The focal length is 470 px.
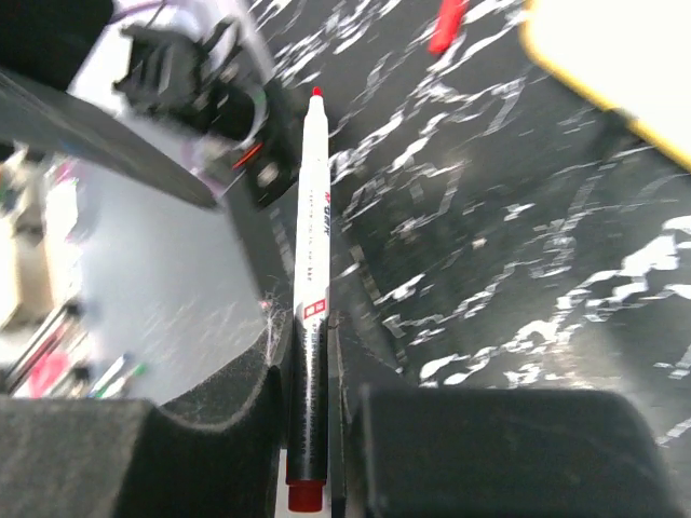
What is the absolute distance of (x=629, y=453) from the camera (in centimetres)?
3.2

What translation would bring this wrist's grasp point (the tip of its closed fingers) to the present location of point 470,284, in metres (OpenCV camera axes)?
(0.101, -0.001, 0.192)

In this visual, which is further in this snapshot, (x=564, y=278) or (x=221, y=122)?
(x=221, y=122)

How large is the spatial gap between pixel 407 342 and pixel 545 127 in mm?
184

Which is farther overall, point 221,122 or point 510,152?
point 221,122

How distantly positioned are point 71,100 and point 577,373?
29.9 centimetres

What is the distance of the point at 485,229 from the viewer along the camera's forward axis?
337 millimetres

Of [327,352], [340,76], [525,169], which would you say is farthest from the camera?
[340,76]

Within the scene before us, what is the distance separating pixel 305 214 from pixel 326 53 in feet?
1.20

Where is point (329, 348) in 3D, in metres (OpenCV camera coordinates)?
(-0.004, 0.020, 0.107)

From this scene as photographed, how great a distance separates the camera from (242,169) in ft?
1.69

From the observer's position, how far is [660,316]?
268 mm

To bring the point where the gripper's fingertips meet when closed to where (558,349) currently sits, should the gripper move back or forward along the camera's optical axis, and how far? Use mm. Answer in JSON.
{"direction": "forward", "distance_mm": 150}

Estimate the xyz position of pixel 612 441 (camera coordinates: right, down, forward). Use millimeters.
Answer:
(19, 13, 32)

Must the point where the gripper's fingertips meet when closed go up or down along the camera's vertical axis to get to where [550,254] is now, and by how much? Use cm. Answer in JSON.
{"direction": "up", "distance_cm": 2.2}

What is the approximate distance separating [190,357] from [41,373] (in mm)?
450

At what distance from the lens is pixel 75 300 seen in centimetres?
75.9

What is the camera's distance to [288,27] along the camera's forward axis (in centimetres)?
49.5

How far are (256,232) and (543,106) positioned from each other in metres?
0.29

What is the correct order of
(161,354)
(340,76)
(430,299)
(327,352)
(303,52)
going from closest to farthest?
(327,352), (430,299), (340,76), (303,52), (161,354)

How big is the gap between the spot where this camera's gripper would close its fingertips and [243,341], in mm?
358

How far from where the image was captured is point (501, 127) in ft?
1.11

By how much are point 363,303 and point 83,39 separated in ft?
0.92

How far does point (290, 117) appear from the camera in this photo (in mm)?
474

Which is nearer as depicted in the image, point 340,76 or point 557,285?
point 557,285

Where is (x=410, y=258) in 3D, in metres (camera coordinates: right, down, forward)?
(0.052, 0.000, 0.374)

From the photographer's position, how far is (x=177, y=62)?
395 millimetres
